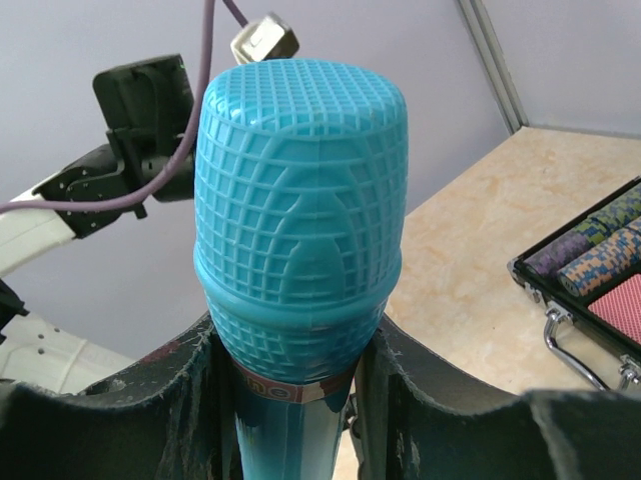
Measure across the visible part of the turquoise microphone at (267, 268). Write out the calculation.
Physical size ~ 4.0 cm
Endpoints: (195, 266), (398, 273)
Apparent size = sqrt((398 - 195)**2 + (273 - 266)**2) = 203 px
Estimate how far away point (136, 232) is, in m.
0.767
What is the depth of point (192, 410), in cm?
6.9
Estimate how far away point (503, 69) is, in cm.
83.0
